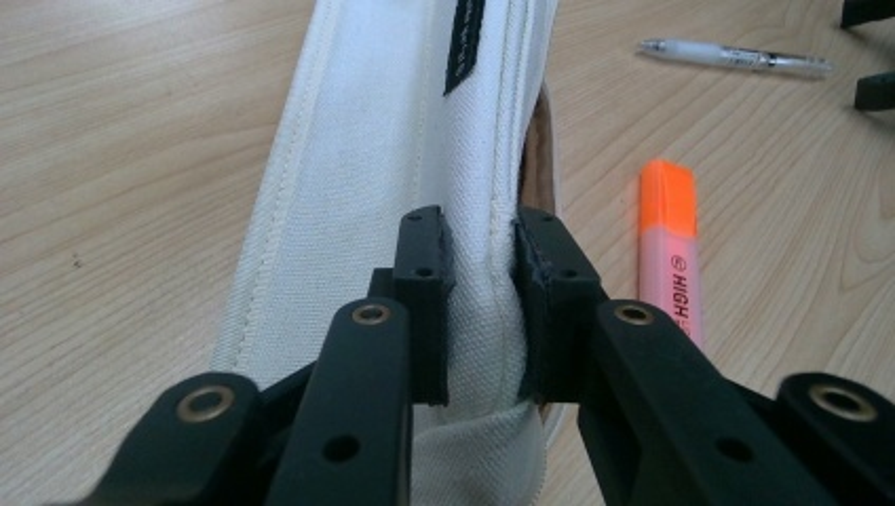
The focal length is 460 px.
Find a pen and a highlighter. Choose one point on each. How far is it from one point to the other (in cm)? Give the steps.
Pen: pixel (706, 53), depth ≈ 27.7 cm
Highlighter: pixel (670, 266), depth ≈ 19.2 cm
Difference across the image ≈ 14.3 cm
Depth difference = 27.7 - 19.2 = 8.5 cm
Distance = sqrt(difference across the image^2 + depth difference^2) = sqrt(14.3^2 + 8.5^2) = 16.6 cm
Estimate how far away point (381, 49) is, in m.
0.221
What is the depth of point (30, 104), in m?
0.174
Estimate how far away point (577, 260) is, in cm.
8.7
